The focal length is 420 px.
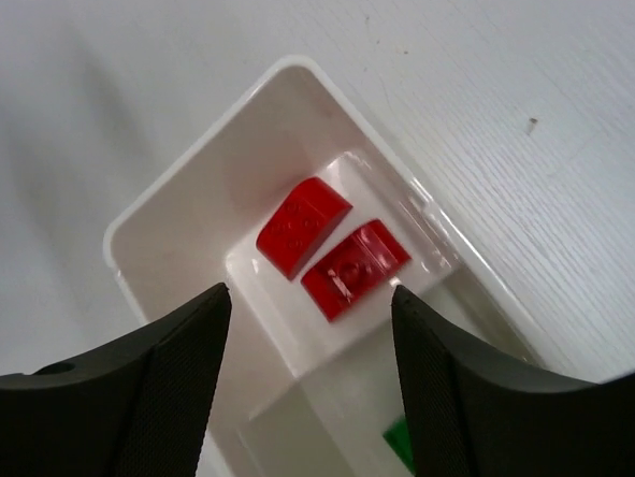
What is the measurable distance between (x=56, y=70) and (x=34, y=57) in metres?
0.032

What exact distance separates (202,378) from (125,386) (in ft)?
0.152

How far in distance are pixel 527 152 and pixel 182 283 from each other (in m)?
0.212

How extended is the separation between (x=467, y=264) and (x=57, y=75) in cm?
39.1

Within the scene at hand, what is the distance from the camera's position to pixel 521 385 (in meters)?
0.065

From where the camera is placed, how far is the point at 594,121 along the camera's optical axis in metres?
0.224

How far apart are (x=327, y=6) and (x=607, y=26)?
169mm

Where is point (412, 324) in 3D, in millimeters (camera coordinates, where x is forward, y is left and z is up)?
(110, -25, -23)

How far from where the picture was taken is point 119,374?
74 millimetres

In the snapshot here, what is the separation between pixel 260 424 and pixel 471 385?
171 millimetres

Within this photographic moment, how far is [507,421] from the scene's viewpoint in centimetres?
5.3

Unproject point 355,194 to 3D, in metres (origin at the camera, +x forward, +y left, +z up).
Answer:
(0.266, -0.024, 0.027)

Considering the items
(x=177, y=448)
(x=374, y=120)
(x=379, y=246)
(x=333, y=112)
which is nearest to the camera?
(x=177, y=448)

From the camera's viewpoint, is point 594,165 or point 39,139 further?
point 39,139

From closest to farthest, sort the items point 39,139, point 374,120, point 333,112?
point 333,112 → point 374,120 → point 39,139

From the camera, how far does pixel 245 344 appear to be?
25.6 centimetres

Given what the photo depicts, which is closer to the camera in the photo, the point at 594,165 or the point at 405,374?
the point at 405,374

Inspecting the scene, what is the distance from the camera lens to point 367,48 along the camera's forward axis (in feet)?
0.899

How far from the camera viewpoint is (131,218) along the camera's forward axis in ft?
0.701

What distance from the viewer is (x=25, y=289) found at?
0.365 m

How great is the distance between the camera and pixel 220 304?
0.137 m

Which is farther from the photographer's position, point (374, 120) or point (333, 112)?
point (374, 120)

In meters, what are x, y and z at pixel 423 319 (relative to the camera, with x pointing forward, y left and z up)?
(0.109, -0.028, -0.021)
